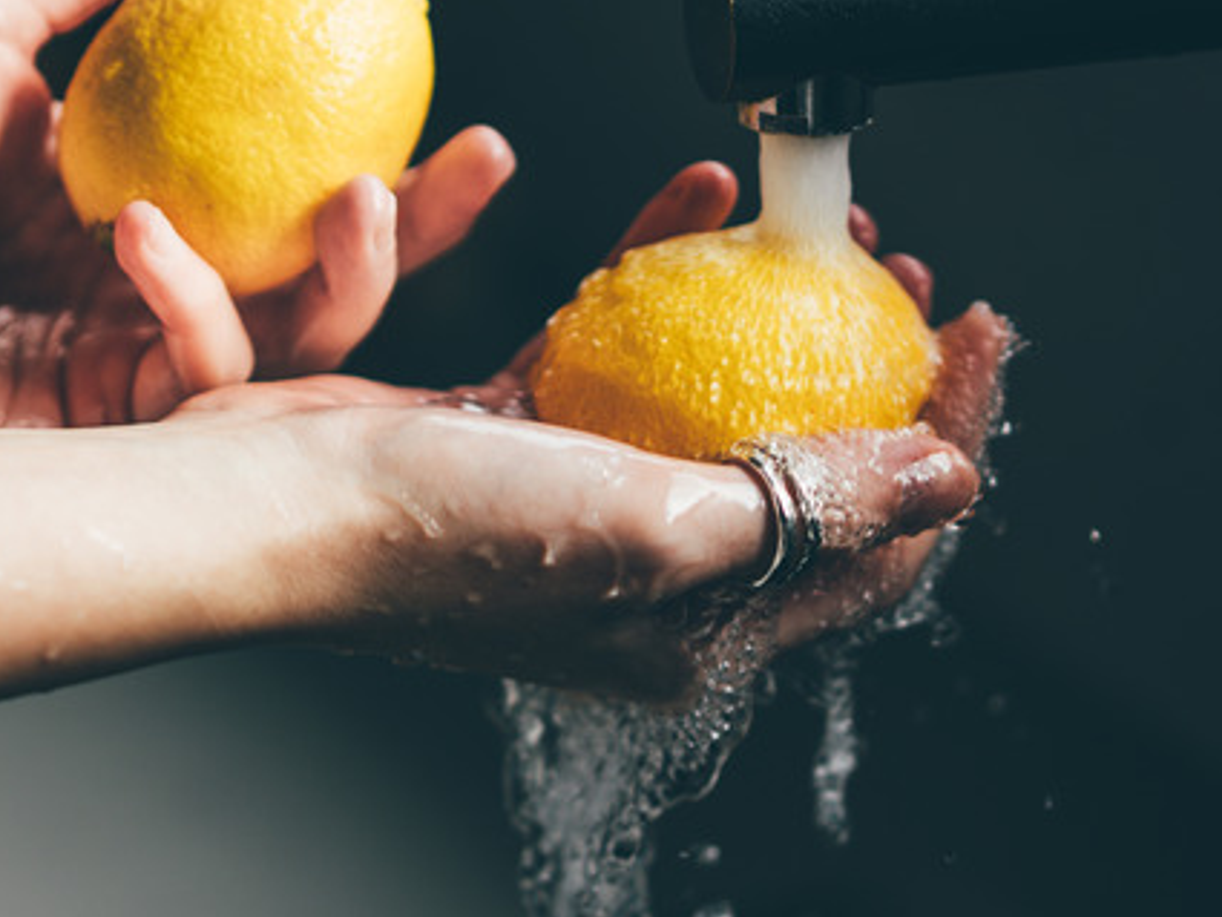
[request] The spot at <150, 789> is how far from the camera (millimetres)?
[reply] 576
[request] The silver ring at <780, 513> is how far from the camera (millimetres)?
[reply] 346
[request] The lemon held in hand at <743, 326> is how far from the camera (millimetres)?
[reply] 358
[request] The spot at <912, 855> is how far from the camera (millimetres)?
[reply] 528
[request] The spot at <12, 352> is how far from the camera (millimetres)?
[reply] 473
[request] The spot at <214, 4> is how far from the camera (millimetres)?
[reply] 399
